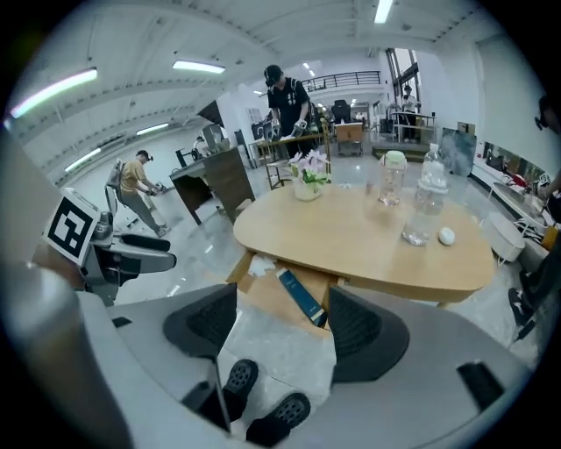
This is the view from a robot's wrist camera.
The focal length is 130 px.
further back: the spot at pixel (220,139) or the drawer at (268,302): The spot at pixel (220,139).
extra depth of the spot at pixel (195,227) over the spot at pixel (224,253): 2 feet.
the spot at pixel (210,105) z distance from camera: 11 feet.
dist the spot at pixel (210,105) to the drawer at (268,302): 19 feet.
